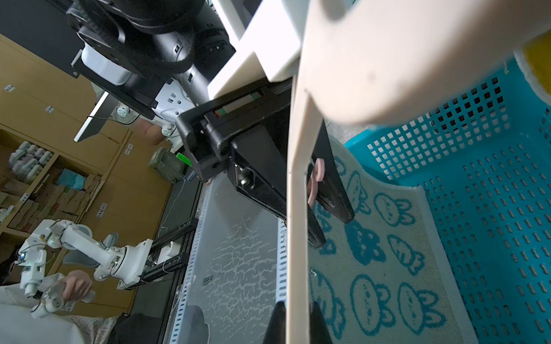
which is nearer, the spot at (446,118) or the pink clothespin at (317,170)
I'd say the pink clothespin at (317,170).

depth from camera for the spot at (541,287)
22.6 cm or so.

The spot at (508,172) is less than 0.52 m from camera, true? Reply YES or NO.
YES.

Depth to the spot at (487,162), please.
About 31.1 cm from the camera.

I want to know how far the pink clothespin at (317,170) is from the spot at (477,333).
roughly 27.3 cm

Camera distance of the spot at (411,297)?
Roughly 24.9 cm.

